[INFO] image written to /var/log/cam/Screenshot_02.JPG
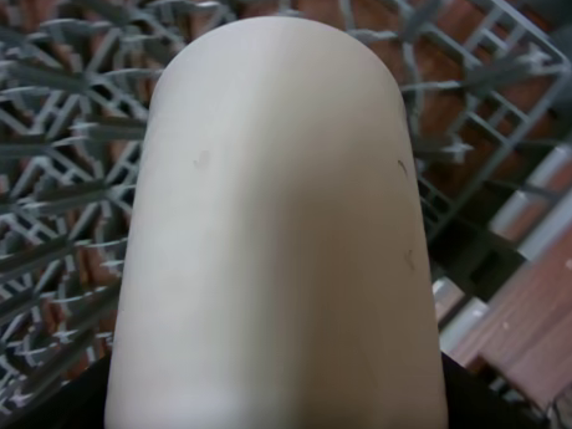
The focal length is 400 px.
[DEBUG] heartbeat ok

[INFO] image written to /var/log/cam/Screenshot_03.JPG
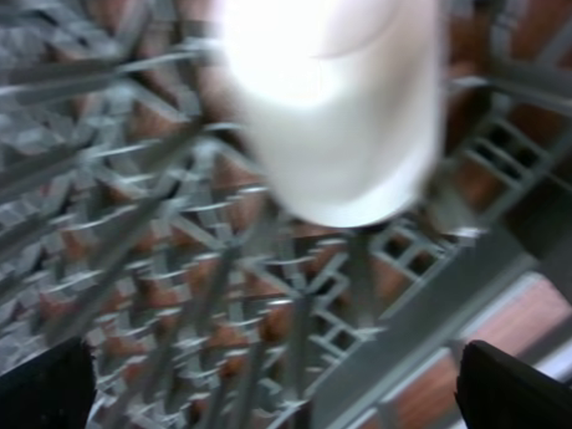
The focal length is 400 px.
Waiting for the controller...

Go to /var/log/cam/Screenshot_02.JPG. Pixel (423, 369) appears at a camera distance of 71 millimeters.
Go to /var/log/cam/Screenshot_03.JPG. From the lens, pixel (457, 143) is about 207 millimeters away.
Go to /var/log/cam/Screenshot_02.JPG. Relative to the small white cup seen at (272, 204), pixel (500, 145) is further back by 202 millimeters.
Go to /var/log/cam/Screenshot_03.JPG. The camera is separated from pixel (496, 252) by 194 millimeters.
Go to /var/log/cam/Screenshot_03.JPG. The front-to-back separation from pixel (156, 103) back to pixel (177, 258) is 42 millimeters.
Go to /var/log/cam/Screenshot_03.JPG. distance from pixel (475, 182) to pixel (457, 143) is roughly 25 millimeters
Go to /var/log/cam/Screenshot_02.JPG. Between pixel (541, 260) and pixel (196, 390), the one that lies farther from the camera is pixel (541, 260).
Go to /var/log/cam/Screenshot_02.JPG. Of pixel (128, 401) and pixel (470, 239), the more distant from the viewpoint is pixel (470, 239).
